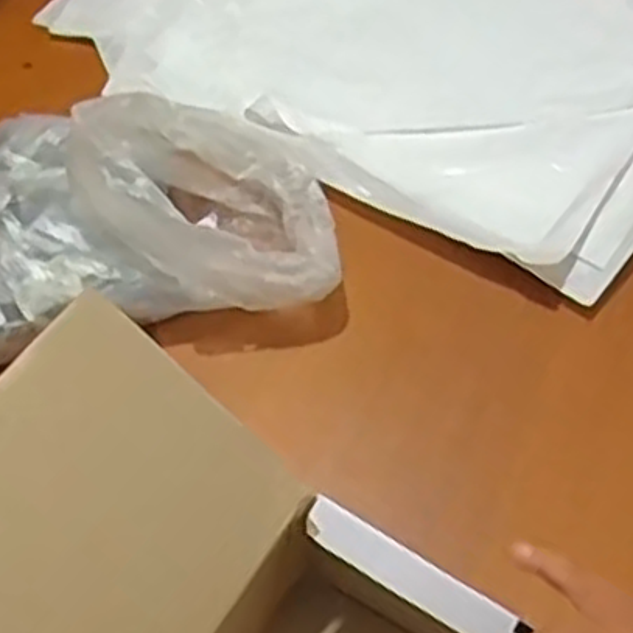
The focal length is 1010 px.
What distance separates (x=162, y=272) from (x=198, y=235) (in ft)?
0.115

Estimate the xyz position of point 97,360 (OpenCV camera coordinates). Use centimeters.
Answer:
(-9.8, 1.9, 45.3)

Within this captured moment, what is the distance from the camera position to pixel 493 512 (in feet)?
2.023

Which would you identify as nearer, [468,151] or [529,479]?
[529,479]

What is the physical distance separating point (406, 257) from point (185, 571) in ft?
0.930

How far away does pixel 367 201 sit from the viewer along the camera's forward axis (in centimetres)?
70.1

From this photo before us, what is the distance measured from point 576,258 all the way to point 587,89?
167 millimetres

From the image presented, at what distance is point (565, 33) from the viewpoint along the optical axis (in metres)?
0.799

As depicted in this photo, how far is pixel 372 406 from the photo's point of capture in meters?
0.647

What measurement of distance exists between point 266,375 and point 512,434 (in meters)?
0.160

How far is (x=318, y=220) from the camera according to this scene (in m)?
0.661

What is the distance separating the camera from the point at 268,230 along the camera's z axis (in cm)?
68.8

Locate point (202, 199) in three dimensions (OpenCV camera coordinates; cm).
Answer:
(-7.9, -8.2, 70.2)

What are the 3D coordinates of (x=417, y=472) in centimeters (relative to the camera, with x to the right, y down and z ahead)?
(6.3, 9.6, 63.1)

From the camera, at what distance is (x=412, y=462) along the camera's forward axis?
0.634m

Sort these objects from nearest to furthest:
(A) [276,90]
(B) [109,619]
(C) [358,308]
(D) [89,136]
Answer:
1. (B) [109,619]
2. (D) [89,136]
3. (C) [358,308]
4. (A) [276,90]

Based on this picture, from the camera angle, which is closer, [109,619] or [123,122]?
[109,619]

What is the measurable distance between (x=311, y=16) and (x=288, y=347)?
31.0 cm

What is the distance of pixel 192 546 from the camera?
476 millimetres

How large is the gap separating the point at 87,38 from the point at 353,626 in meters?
0.517

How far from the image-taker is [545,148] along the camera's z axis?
70.9 cm

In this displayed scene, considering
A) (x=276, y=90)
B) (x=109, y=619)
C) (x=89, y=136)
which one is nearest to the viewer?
(x=109, y=619)
